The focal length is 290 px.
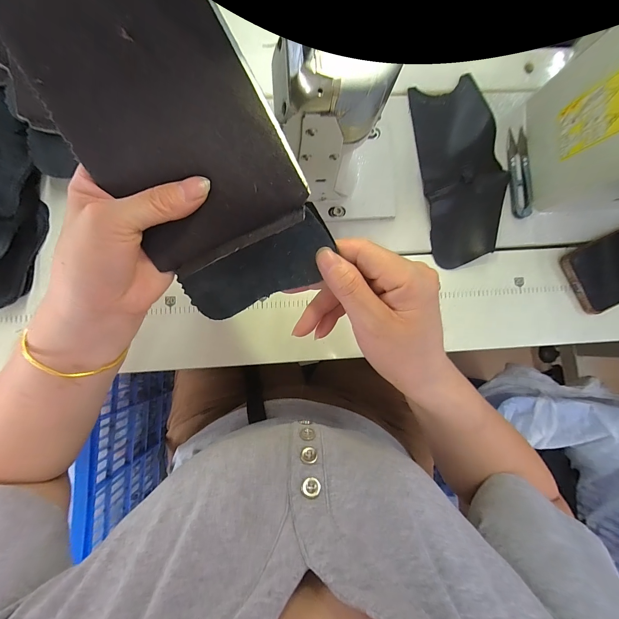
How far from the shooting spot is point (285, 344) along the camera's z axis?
1.066ft

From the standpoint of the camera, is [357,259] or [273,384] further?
[273,384]

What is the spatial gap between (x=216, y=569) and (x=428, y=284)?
7.62 inches

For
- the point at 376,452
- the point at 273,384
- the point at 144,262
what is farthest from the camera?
the point at 273,384

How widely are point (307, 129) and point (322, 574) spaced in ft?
0.84

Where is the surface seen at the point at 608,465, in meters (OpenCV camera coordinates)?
(0.572, 0.299, 0.560)

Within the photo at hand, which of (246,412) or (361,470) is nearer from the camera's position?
(361,470)

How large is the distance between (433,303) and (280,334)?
7.29 inches

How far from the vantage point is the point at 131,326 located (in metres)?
0.21

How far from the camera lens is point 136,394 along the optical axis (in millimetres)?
605

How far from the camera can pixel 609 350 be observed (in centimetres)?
87.6

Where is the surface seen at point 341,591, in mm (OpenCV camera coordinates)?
(16, 138, 143)

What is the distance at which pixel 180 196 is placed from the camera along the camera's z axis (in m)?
0.17

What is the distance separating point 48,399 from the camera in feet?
0.69

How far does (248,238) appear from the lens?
0.19 metres

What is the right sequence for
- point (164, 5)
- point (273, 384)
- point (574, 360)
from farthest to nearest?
1. point (574, 360)
2. point (273, 384)
3. point (164, 5)

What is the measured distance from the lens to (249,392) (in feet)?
1.35

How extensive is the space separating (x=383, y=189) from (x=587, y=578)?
13.47 inches

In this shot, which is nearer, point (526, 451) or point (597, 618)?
point (597, 618)

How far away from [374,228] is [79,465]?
537mm

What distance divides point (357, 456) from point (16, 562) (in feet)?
0.71

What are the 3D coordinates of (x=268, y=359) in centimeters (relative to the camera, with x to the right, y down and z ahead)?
(-4.6, 5.6, 32.9)

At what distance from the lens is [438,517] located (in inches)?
7.20
